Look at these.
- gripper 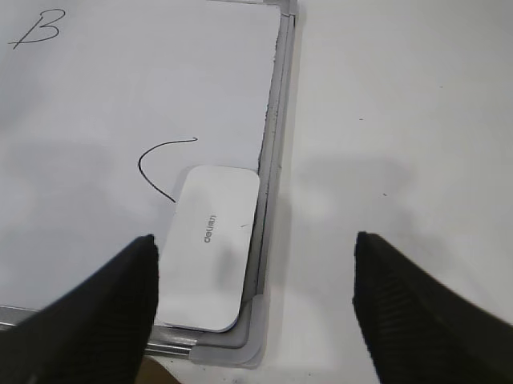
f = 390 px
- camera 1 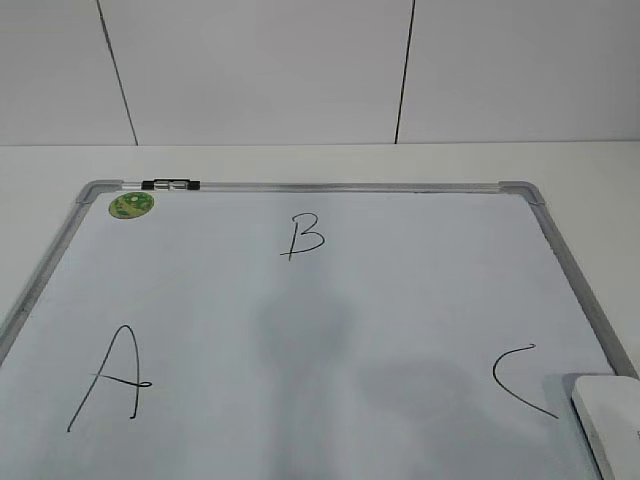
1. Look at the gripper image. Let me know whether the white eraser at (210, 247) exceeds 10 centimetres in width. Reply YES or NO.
NO
